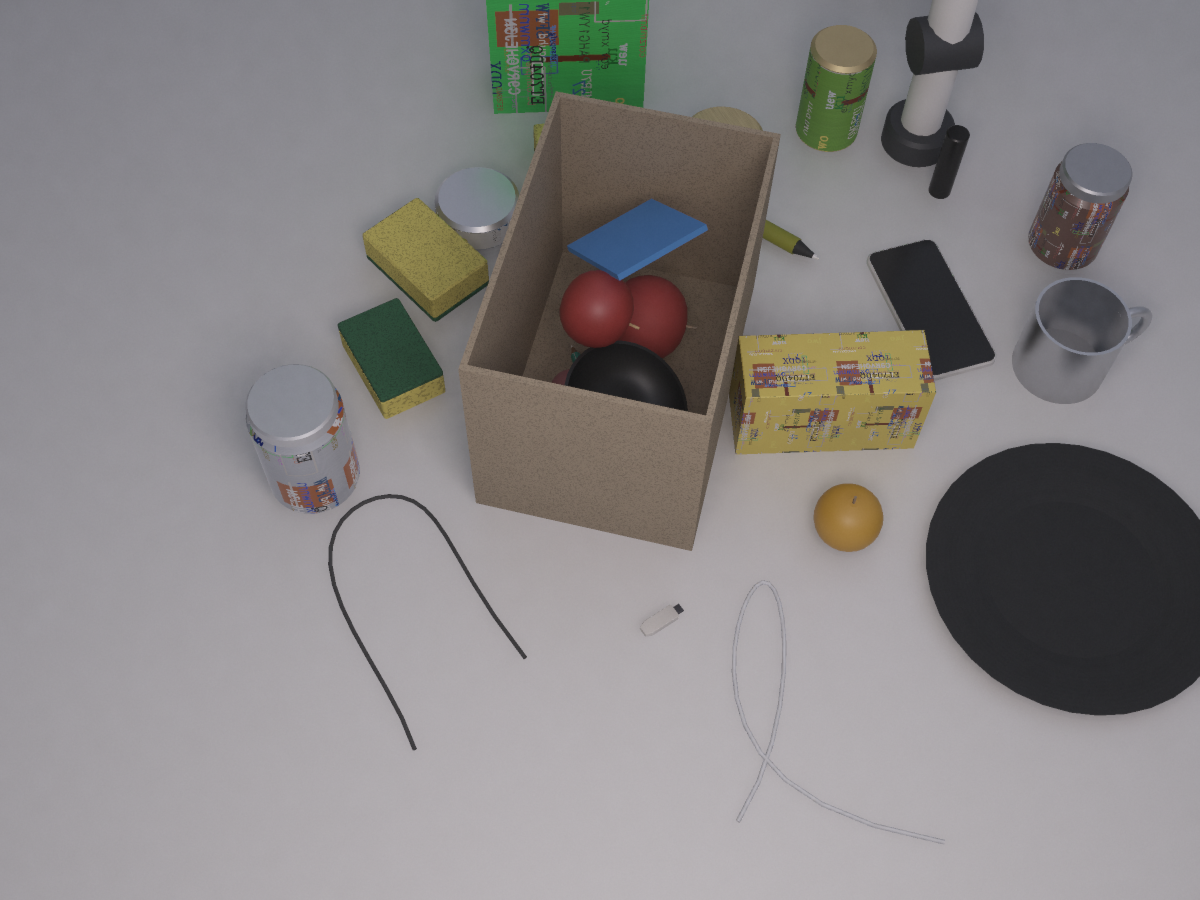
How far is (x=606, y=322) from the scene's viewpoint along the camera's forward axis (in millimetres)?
1211

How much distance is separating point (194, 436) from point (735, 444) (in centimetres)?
50.1

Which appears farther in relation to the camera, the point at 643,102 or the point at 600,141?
the point at 643,102

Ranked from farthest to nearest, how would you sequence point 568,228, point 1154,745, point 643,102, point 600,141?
point 643,102, point 568,228, point 600,141, point 1154,745

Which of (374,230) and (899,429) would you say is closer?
(899,429)

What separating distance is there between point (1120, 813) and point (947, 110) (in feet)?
2.415

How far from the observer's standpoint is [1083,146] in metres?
1.368

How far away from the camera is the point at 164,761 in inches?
46.27

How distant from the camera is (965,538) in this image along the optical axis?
1.276m

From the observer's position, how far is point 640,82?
4.947ft

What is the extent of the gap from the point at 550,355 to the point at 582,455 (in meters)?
0.224

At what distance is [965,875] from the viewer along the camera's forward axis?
3.731 feet

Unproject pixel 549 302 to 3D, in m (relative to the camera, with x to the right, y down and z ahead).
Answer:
(-0.050, -0.145, 1.409)

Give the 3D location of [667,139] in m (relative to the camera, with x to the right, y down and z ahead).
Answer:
(0.060, -0.274, 1.266)

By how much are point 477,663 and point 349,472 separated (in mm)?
206

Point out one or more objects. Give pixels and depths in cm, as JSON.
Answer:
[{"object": "can", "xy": [477, 205], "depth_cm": 142.8}, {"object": "sponge", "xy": [391, 358], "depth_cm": 133.4}]

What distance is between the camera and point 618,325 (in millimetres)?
1217

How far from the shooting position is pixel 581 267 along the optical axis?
56.32 inches
